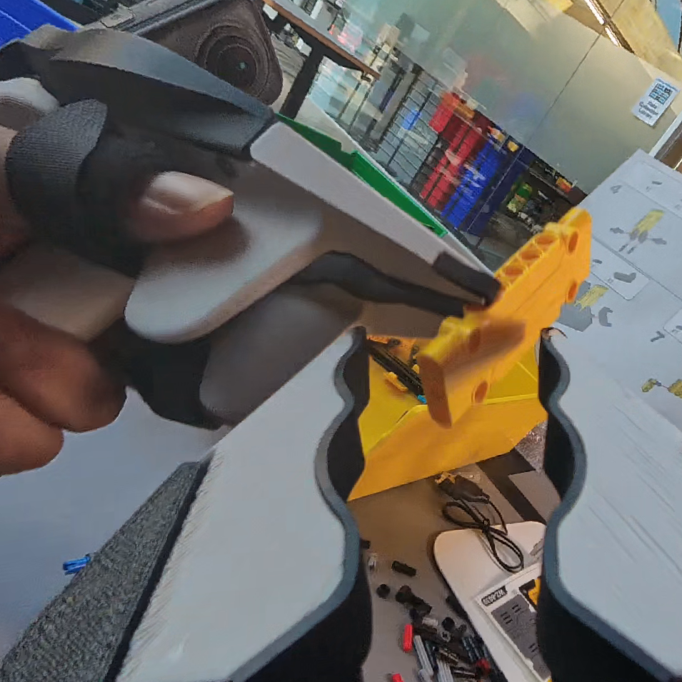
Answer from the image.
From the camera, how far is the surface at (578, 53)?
426.6 cm.
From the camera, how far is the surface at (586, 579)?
6.6 cm.
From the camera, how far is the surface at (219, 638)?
6.7 cm.
